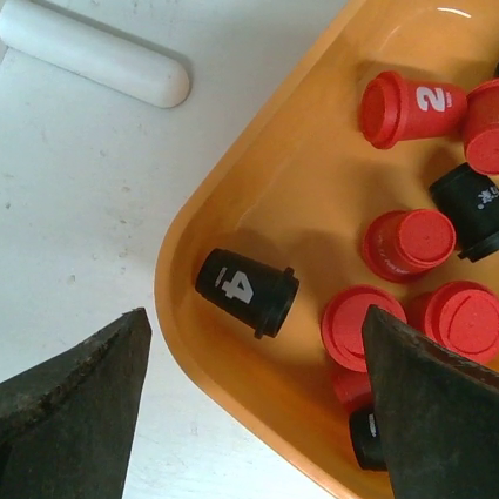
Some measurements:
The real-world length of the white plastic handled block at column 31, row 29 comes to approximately 10.2 cm.
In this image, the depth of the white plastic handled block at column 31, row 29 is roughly 23.4 cm.
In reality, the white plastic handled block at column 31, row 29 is 2.5 cm wide.
